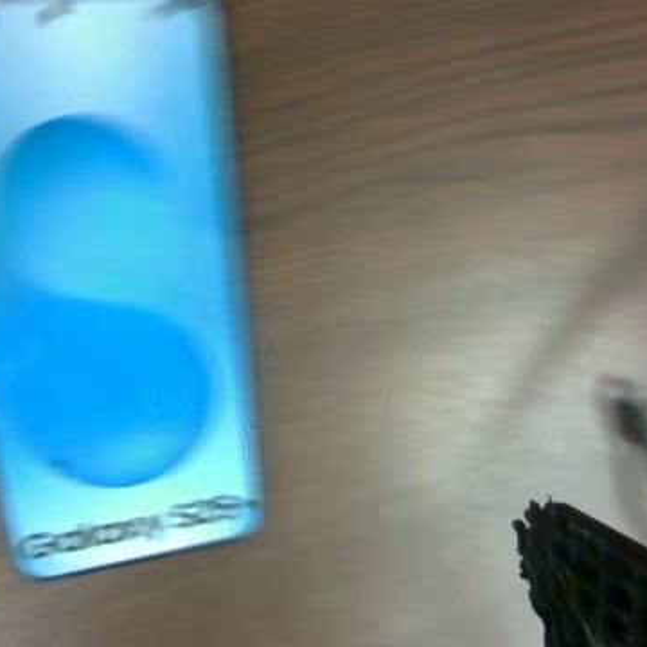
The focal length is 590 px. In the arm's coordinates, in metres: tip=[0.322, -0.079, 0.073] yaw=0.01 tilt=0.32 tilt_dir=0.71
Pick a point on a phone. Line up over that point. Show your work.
Phone: at (62, 99)
Spot straight below the gripper: (192, 368)
Gap right in the picture ≈ -0.031 m
Gap up in the picture ≈ 0.074 m
Picture right, in the arm's axes = (cos(yaw), sin(yaw)) = (cos(0.01), sin(0.01)) = (1.000, 0.010)
Picture up, in the arm's axes = (-sin(yaw), cos(yaw)) = (-0.010, 1.000)
Move = gap right * picture right + gap up * picture up = -0.031 * (1.000, 0.010) + 0.074 * (-0.010, 1.000) = (-0.032, 0.074) m
Goal = tip + move = (0.322, -0.079) + (-0.032, 0.074) = (0.290, -0.005) m
Length of the move = sqrt((-0.032)^2 + 0.074^2) = 0.081 m
Lined up already (within 0.02 m)? 0.081 >= 0.02, so no
